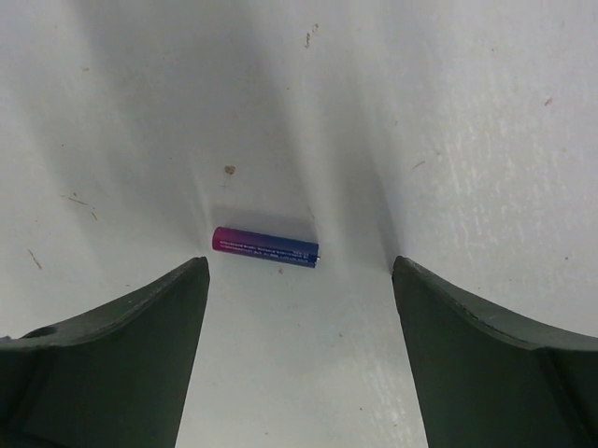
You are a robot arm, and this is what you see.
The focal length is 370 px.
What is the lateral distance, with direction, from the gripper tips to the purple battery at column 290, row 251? Seen from the wrist camera, the purple battery at column 290, row 251 is offset from the fingertips by 0.4 cm left.
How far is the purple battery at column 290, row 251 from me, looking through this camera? The depth of the purple battery at column 290, row 251 is 14.9 cm.
